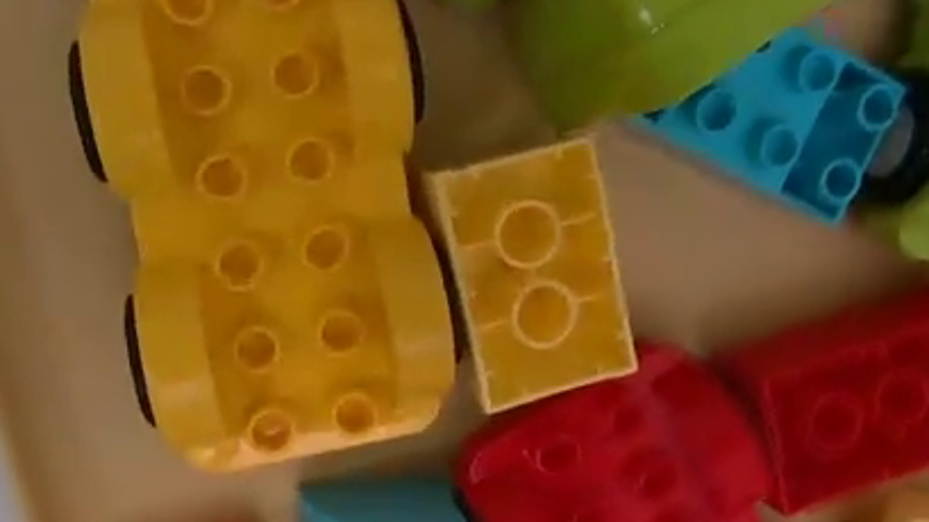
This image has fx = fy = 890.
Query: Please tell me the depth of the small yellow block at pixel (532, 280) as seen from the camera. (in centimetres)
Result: roughly 17.0 cm
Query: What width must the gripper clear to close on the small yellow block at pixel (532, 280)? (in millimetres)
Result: roughly 31 mm
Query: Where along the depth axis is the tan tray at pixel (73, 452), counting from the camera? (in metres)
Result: roughly 0.186 m
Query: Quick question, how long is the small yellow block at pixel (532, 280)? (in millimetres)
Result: roughly 47 mm
